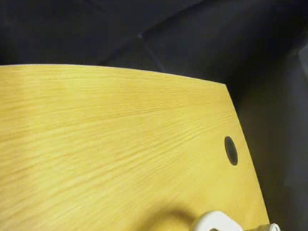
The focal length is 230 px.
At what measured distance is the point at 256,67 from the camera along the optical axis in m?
0.44

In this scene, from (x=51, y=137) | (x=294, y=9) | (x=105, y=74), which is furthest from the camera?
(x=294, y=9)

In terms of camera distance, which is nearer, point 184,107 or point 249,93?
point 184,107

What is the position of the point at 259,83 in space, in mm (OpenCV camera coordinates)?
(214, -88, 440)

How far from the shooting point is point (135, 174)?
167 mm

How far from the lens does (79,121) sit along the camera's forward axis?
0.478 ft

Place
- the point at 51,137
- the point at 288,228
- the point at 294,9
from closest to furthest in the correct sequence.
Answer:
the point at 51,137, the point at 294,9, the point at 288,228

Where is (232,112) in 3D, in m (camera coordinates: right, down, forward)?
(0.159, -0.012, 0.449)

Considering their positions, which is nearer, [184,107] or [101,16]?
[184,107]

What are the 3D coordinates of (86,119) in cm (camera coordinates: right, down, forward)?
(-4.6, 0.1, 15.1)

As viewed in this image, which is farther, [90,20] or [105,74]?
[90,20]

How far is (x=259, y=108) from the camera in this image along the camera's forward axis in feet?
1.46

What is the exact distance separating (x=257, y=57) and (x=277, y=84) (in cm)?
7.7

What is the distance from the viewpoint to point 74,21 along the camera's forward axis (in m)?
0.41

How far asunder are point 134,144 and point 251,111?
35.5 centimetres

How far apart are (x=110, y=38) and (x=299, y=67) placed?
1.330 ft

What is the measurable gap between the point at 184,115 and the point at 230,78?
26.2 centimetres

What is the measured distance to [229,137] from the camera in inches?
15.13

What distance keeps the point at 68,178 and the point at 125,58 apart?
49.1 centimetres

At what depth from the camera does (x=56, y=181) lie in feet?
0.38

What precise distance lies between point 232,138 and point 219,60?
8.18 inches

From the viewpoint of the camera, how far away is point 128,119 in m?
0.18

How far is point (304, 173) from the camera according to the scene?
0.40 metres
